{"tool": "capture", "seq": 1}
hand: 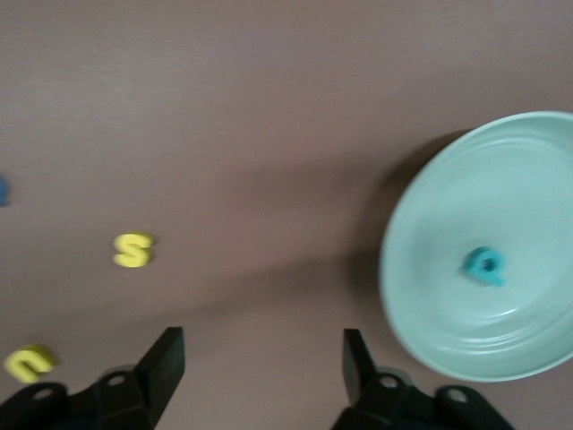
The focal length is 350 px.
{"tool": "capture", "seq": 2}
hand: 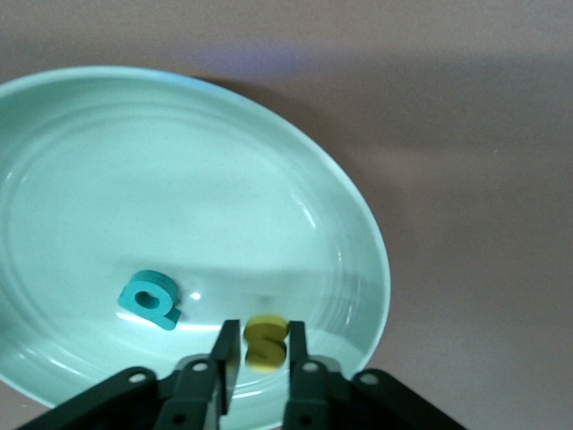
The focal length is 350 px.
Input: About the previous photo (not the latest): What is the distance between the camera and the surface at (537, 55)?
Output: 23.4 cm.
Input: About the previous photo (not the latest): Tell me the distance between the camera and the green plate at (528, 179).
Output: 24.8 cm.
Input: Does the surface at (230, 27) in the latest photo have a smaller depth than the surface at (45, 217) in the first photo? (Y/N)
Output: Y.
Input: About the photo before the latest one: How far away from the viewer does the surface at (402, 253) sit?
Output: 24.8 cm.
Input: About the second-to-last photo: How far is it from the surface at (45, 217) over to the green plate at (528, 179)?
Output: 34.1 cm.
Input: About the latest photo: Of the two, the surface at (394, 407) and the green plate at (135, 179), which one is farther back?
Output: The green plate at (135, 179).
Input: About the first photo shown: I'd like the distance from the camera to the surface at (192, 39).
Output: 21.6 cm.
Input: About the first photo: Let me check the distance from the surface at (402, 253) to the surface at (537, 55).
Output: 16.3 cm.
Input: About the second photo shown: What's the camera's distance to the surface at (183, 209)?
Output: 15.1 cm.
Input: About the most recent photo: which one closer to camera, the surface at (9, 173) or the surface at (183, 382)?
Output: The surface at (183, 382).
